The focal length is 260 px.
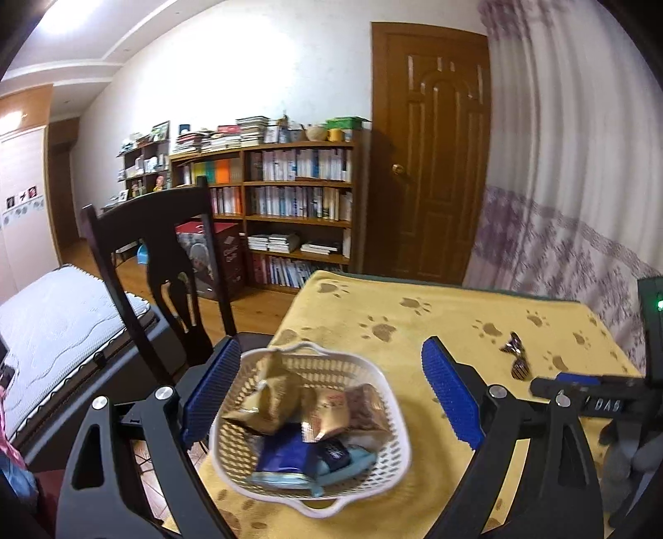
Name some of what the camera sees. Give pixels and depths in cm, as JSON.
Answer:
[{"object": "basket", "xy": [390, 469], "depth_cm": 16.8}]

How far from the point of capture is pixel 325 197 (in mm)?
1626

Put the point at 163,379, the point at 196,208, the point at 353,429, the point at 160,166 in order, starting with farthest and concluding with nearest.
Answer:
the point at 160,166, the point at 196,208, the point at 163,379, the point at 353,429

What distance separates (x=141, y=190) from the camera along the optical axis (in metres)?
2.119

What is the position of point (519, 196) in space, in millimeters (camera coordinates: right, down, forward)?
(1028, -408, 1056)

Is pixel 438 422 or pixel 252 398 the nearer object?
pixel 252 398

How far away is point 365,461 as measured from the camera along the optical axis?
0.188 metres

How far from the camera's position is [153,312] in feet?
3.444

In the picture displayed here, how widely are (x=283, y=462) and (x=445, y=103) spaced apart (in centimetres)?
188.4

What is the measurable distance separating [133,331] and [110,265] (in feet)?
0.534

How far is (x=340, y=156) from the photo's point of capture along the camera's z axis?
4.895 feet

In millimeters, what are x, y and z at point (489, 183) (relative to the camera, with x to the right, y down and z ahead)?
(950, -521, 1226)

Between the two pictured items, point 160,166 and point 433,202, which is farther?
point 160,166

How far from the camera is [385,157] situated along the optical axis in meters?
1.568

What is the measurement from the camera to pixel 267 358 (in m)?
0.218

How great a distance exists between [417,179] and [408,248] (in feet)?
1.648

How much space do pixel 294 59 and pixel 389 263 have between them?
1736 millimetres

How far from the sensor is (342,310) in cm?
44.4
